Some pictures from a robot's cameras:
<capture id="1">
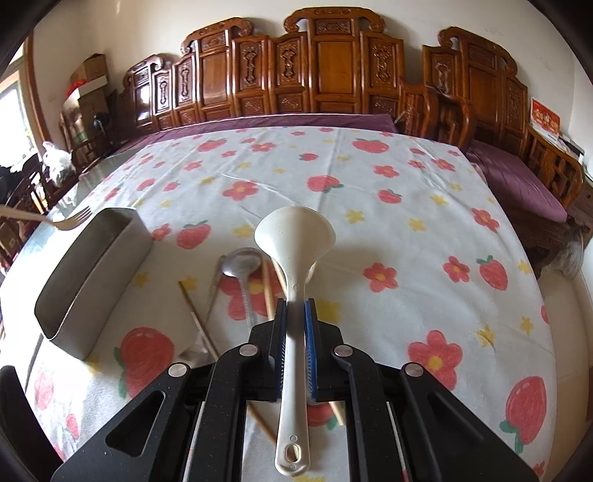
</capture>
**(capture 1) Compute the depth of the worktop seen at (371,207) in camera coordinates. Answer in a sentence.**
The worktop seen at (371,207) lies at roughly 28.6 centimeters from the camera.

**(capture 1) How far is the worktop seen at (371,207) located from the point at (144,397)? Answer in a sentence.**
A string stretched from the worktop seen at (371,207) to the point at (144,397) would measure 29.7 centimeters.

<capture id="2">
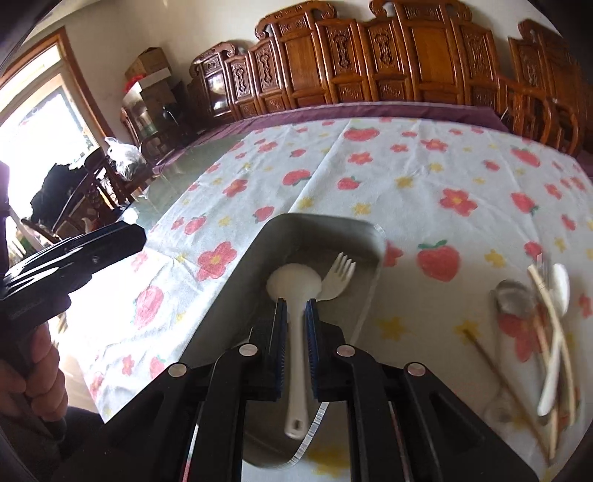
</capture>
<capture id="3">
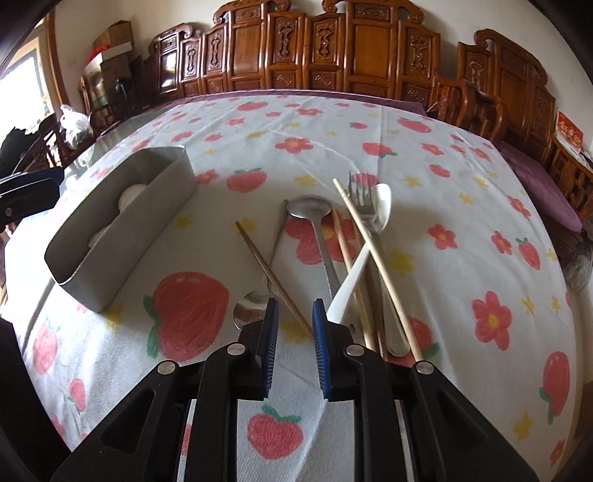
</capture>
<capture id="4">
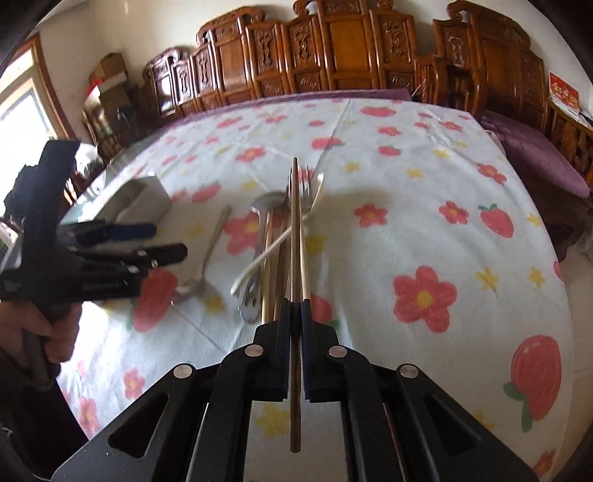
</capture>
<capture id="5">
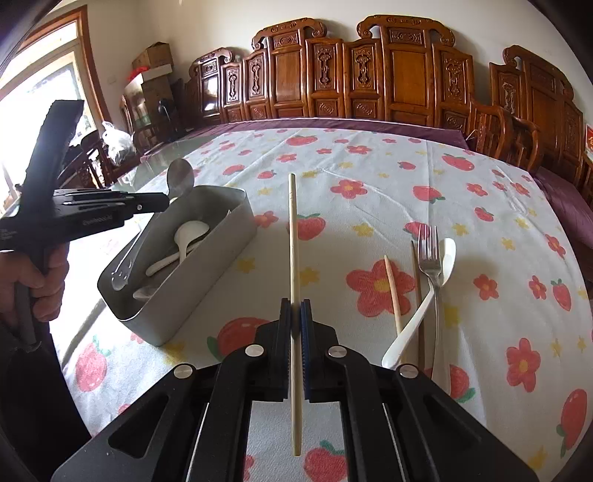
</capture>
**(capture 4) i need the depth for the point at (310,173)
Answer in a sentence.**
Measured from the camera, the point at (310,173) is 28.5 centimeters away.

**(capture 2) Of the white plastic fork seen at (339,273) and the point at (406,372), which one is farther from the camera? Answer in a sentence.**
Checking the point at (406,372) against the white plastic fork seen at (339,273), the farther from the camera turns out to be the white plastic fork seen at (339,273).

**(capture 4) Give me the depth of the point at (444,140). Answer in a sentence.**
Seen from the camera, the point at (444,140) lies at a depth of 29.2 centimeters.

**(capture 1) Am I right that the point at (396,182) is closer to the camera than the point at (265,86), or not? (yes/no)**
yes

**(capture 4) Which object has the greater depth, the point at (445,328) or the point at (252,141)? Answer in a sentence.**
Between the point at (445,328) and the point at (252,141), the more distant from the lens is the point at (252,141).

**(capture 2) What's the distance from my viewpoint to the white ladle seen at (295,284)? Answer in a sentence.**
The camera is separated from the white ladle seen at (295,284) by 22.5 centimeters.

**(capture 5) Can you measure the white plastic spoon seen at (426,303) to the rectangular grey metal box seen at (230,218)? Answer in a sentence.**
The white plastic spoon seen at (426,303) and the rectangular grey metal box seen at (230,218) are 21.5 centimeters apart.

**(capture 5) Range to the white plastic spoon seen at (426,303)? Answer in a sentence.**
As far as I can tell, the white plastic spoon seen at (426,303) is 17.7 centimeters from the camera.

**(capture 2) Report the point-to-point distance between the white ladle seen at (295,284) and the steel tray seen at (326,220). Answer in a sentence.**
The 3D distance between the white ladle seen at (295,284) and the steel tray seen at (326,220) comes to 6.9 centimeters.

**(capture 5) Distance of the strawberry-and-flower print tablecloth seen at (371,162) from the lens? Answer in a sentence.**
The strawberry-and-flower print tablecloth seen at (371,162) sits 39.5 centimeters from the camera.

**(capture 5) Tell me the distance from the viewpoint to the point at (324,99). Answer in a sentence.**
The z-distance from the camera to the point at (324,99) is 108.2 centimeters.

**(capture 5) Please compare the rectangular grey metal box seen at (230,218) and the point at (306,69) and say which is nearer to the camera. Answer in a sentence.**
In the depth comparison of the rectangular grey metal box seen at (230,218) and the point at (306,69), the closer one is the rectangular grey metal box seen at (230,218).

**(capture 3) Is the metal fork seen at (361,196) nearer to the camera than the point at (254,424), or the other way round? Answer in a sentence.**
When the point at (254,424) and the metal fork seen at (361,196) are compared by distance to the camera, the closer is the point at (254,424).

